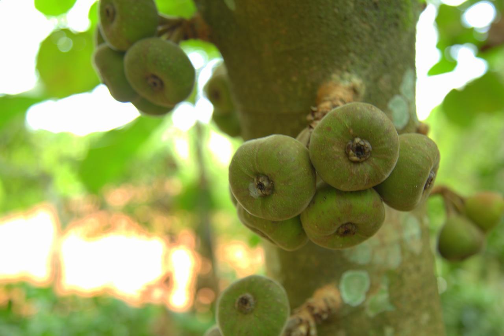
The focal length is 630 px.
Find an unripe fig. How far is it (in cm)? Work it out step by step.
Position in the image: (354, 147)
Edge pixels: (317, 172), (391, 122)
Apparent size = √((391 − 317)² + (172 − 122)²) = 89 px
Real size ≈ 4.2 cm
Depth = focal length × real size / apparent size = 630 × 4.2 / 89 = 29.7 cm
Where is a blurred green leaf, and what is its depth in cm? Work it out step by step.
Position in the image: (115, 153)
Edge pixels: (84, 183), (156, 118)
Apparent size = √((156 − 84)² + (183 − 118)²) = 97 px
Real size ≈ 11.9 cm
Depth = focal length × real size / apparent size = 630 × 11.9 / 97 = 77.3 cm
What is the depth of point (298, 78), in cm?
37.3
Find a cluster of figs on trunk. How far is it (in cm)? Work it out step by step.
Position in the image: (331, 179)
Edge pixels: (236, 201), (439, 153)
Apparent size = √((439 − 236)² + (201 − 153)²) = 209 px
Real size ≈ 10.1 cm
Depth = focal length × real size / apparent size = 630 × 10.1 / 209 = 30.4 cm
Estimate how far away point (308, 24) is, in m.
0.36
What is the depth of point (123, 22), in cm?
37.7
